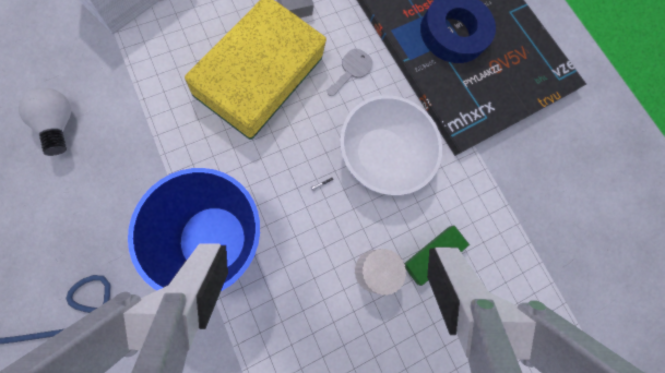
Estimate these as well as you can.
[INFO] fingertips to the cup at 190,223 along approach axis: 6.3 inches
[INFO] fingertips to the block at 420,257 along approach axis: 6.4 inches
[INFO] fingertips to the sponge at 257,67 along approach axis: 8.2 inches
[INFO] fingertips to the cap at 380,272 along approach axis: 5.3 inches
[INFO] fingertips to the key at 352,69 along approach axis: 10.1 inches
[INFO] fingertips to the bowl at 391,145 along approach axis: 8.6 inches
